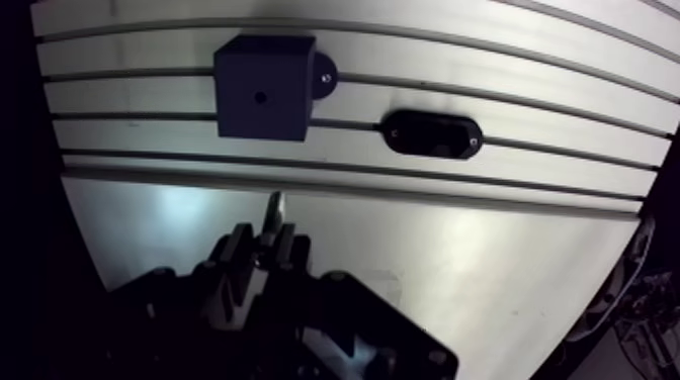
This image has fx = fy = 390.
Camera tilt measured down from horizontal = 58°
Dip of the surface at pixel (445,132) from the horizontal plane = 62°
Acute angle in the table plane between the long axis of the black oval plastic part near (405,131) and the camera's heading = 90°
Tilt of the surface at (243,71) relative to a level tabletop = 2°
